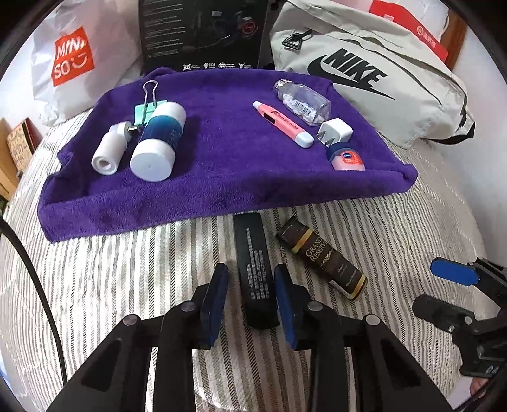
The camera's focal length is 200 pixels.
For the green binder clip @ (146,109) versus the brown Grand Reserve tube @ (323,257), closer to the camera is the brown Grand Reserve tube.
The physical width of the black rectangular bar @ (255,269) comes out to 2.1 centimetres.
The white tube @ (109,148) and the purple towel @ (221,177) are 11.5 centimetres apart.
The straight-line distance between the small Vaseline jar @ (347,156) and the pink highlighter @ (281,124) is 7.6 centimetres.
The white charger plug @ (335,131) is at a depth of 17.2 centimetres.
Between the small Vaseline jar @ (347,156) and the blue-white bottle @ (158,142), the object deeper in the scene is the small Vaseline jar.
